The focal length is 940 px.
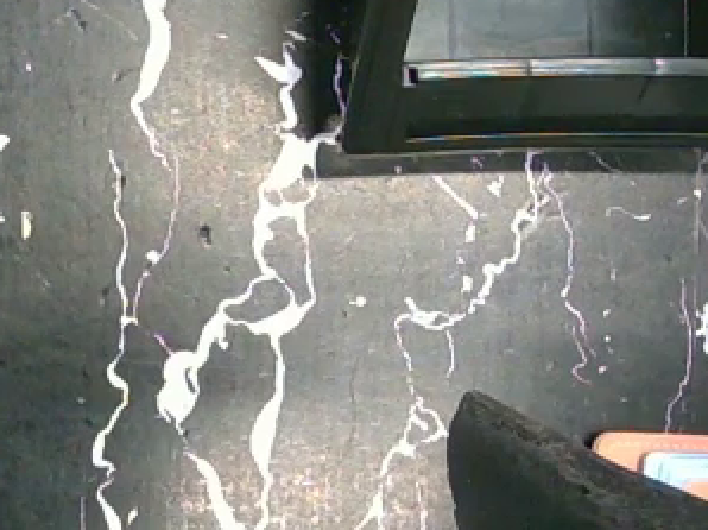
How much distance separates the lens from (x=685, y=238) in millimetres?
297

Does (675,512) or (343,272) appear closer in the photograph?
(675,512)

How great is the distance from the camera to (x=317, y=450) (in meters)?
0.273

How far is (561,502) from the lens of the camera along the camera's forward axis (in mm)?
111

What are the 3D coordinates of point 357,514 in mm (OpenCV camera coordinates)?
(1, 73, 276)

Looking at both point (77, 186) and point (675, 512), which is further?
point (77, 186)

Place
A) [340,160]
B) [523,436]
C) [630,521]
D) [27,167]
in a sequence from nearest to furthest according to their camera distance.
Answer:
[630,521] < [523,436] < [27,167] < [340,160]

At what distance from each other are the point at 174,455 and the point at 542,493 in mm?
167

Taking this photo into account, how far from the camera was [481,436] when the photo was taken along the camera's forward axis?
0.138m

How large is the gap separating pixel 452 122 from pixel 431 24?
4.6 centimetres

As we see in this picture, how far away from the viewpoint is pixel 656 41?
289mm

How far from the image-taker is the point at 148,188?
0.857 feet

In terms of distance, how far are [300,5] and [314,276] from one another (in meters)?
0.078

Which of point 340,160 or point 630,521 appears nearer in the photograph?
point 630,521

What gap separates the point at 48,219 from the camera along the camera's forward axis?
0.255 m

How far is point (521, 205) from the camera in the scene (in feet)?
0.938

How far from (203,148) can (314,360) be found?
69 mm

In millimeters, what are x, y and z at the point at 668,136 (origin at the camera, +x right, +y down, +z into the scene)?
(81, -33, 264)

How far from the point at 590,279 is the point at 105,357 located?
144mm

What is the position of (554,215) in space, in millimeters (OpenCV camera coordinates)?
(57, -14, 288)

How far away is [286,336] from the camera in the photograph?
270 millimetres

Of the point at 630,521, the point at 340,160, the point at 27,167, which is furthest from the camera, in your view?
the point at 340,160

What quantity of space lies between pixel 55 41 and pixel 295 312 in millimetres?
103
